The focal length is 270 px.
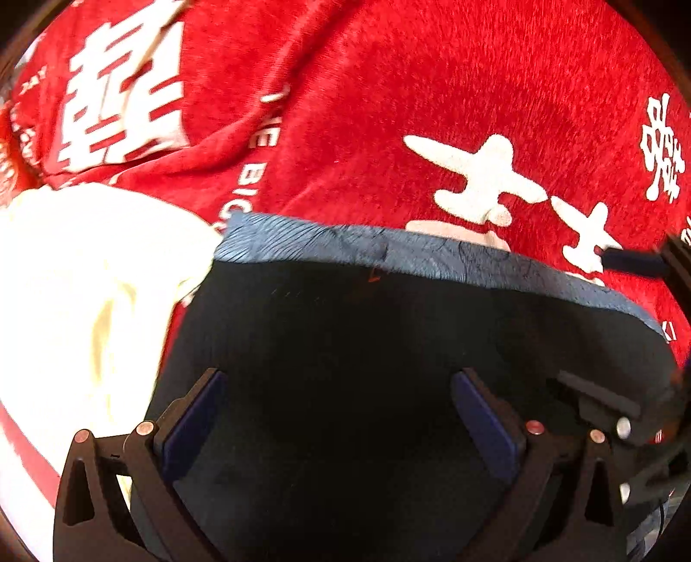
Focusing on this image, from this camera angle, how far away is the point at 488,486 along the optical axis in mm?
113

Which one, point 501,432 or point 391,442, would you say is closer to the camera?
point 501,432

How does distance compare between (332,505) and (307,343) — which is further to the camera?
(307,343)

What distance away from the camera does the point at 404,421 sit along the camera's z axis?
0.446 feet

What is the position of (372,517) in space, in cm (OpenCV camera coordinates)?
(1.7, 12.2, 10.8)

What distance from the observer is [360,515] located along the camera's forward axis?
109 millimetres

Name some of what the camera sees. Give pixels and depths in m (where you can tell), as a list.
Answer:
- red blanket (432, 86): 0.184 m
- blue-grey patterned band (388, 250)
- dark pants (388, 346): 0.158 m
- cream cloth (86, 281)

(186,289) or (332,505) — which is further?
(186,289)

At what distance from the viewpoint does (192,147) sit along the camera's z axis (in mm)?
241

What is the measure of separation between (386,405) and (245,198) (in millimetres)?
251

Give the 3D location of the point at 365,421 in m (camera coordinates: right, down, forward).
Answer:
(0.014, 0.070, 0.136)

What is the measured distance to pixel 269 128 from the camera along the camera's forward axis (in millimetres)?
251

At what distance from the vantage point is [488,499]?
0.108 m

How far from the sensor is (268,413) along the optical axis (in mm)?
137

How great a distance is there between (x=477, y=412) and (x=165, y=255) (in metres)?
0.261

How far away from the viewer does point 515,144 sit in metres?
0.196

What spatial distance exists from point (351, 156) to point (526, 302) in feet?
0.706

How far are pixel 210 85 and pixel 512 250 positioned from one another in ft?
1.273
